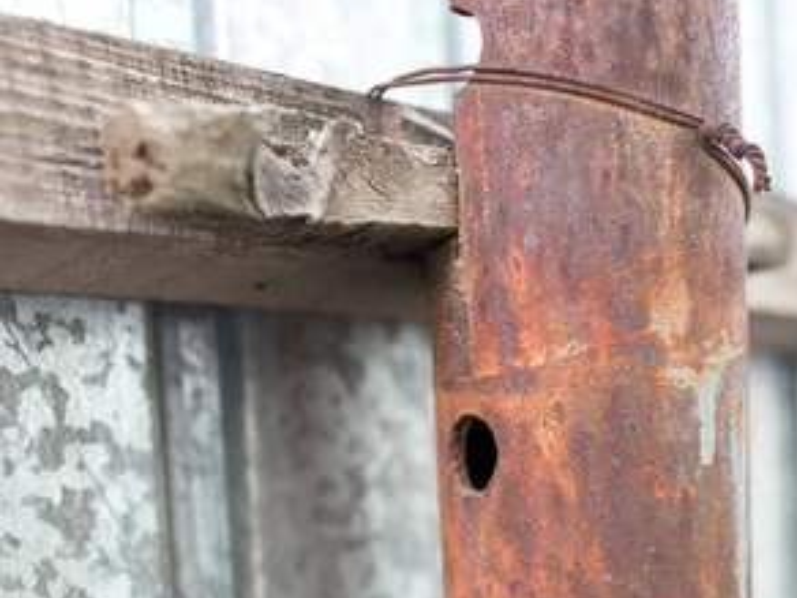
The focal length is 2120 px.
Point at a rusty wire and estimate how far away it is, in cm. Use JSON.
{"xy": [705, 132], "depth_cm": 49.6}
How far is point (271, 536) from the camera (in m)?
0.579
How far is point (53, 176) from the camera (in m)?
0.455
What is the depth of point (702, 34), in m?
0.501
